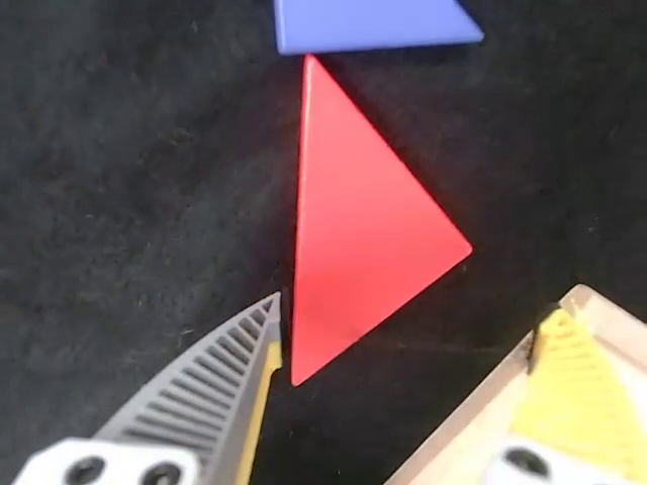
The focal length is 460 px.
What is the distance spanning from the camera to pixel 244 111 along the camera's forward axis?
117 millimetres

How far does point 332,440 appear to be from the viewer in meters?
0.162

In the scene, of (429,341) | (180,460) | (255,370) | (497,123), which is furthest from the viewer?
(429,341)

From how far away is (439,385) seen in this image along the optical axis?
155 millimetres

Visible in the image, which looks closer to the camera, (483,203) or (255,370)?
(255,370)

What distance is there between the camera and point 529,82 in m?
0.118

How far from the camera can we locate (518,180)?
0.420 ft

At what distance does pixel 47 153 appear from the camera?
11.9 centimetres

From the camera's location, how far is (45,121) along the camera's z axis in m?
0.116

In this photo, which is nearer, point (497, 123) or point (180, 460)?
point (180, 460)

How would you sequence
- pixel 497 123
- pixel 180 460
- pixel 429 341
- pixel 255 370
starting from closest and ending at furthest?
pixel 180 460
pixel 255 370
pixel 497 123
pixel 429 341

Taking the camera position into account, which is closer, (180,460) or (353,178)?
(180,460)

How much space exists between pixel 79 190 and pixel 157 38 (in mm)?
45

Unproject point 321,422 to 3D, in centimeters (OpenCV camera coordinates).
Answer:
(0.3, 6.4, 15.9)

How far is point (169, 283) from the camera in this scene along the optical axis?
0.445 ft

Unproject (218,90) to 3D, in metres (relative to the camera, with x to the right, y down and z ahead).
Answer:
(-0.023, -0.037, 0.115)

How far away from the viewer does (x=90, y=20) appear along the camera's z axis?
10.8 centimetres

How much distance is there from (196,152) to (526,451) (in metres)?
0.098

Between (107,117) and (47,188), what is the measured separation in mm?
26

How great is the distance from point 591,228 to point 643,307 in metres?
0.036

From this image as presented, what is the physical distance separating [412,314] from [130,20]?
0.364 feet

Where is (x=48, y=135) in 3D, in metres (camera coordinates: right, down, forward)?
(-0.067, -0.026, 0.117)

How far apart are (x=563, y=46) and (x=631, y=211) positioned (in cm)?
5.3
